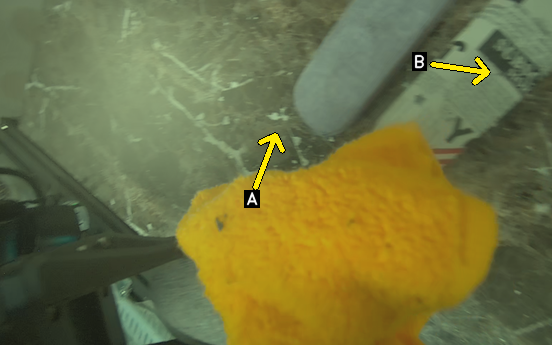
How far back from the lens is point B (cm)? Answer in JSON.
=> {"answer_cm": 15.8}
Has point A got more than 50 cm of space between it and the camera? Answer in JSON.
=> {"answer": false}
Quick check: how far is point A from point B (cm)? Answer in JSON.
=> {"answer_cm": 18.2}
